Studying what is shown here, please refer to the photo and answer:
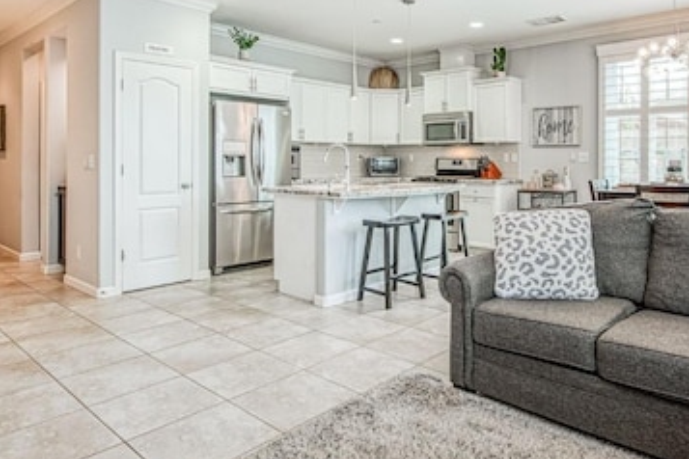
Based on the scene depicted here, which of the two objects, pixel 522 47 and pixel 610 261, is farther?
pixel 522 47

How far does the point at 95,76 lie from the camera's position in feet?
15.9

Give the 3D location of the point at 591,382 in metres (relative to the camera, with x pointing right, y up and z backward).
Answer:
(1.05, -0.64, -2.22)

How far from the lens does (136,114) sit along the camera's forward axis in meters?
5.01

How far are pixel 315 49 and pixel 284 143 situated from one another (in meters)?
1.94

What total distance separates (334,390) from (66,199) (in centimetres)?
396

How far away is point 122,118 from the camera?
16.2 ft

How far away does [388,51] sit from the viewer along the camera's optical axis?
7568mm

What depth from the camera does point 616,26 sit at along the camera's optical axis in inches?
218

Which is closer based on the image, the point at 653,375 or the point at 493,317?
the point at 653,375

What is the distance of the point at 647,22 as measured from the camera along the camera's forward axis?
527 centimetres

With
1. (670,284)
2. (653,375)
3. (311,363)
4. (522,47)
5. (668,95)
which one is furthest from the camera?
(522,47)

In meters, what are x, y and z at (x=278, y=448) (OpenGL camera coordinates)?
(-0.24, -0.87, -2.39)

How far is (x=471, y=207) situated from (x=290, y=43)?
3.23 metres

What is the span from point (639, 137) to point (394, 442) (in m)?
4.86

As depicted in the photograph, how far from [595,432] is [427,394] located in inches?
32.3

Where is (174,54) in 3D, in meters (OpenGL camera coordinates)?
(-1.56, 1.66, -5.18)

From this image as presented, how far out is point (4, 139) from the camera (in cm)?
738

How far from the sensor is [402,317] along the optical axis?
4.11 m

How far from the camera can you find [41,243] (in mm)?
6707

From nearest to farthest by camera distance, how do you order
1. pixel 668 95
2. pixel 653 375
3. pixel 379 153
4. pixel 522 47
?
pixel 653 375
pixel 668 95
pixel 522 47
pixel 379 153

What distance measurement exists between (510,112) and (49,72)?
5.17 metres

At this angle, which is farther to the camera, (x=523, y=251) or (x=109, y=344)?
(x=109, y=344)
